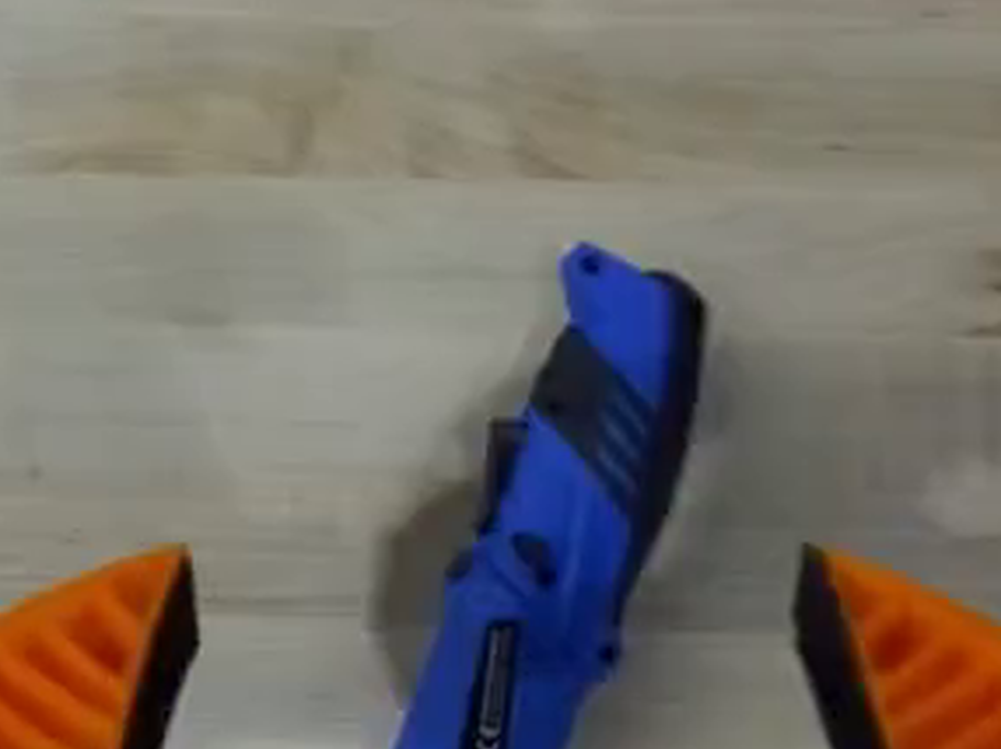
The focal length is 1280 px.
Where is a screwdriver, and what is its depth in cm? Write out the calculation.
Pixel: (526, 614)
Endpoints: (446, 604), (615, 664)
Apparent size = √((615 - 446)² + (664 - 604)²) = 179 px
Actual size ≈ 5.2 cm
Distance = focal length × actual size / apparent size = 1280 × 5.2 / 179 = 37.2 cm
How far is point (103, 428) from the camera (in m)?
0.400
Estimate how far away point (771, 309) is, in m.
0.390
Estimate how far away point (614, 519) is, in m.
0.358
